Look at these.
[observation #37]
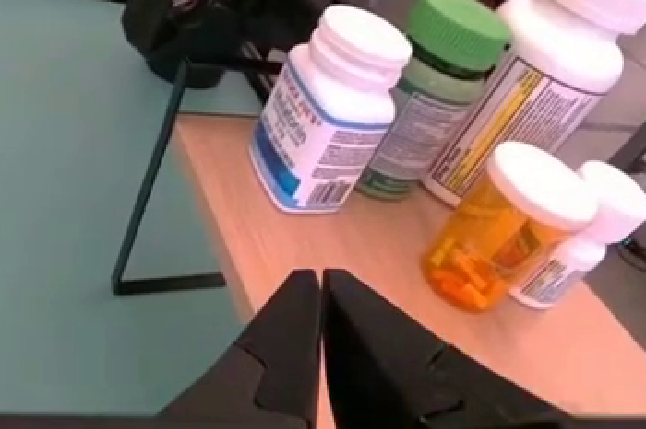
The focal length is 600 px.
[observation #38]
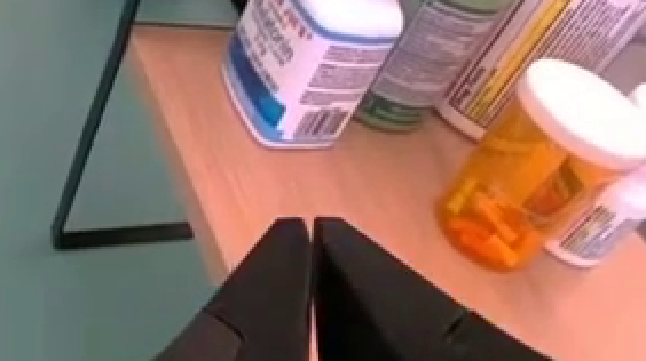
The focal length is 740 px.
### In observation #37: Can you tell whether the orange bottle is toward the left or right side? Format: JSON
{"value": "right"}

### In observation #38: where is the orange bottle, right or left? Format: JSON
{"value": "right"}

